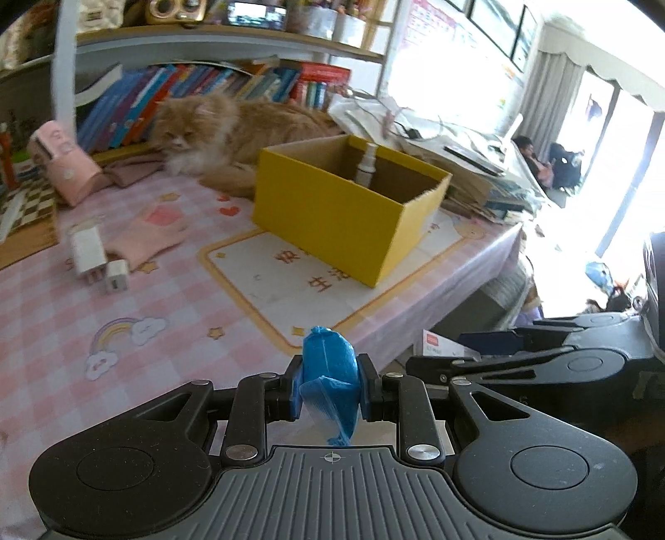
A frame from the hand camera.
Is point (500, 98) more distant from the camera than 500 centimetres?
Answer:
No
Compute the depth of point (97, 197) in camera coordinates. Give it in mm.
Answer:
444 millimetres
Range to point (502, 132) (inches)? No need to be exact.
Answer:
102 inches
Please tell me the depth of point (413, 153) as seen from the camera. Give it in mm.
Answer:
735 millimetres
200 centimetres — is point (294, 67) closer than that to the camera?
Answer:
Yes
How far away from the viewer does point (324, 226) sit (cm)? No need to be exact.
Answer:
39 centimetres
